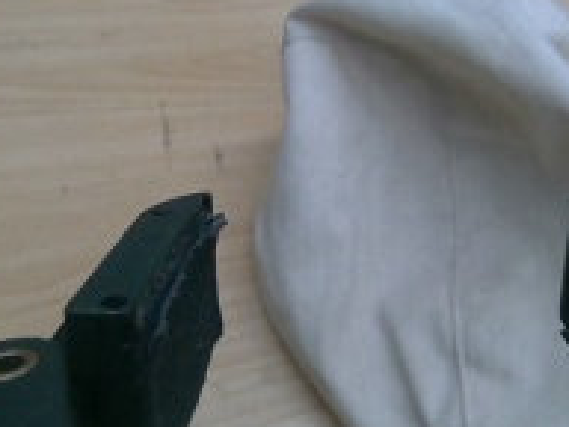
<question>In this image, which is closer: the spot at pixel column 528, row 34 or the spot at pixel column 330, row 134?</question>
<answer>the spot at pixel column 528, row 34</answer>
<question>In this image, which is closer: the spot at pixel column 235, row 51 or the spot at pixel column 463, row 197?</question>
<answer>the spot at pixel column 463, row 197</answer>
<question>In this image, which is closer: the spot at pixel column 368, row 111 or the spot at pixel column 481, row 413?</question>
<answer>the spot at pixel column 481, row 413</answer>
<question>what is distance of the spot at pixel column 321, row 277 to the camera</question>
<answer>21.3 centimeters</answer>
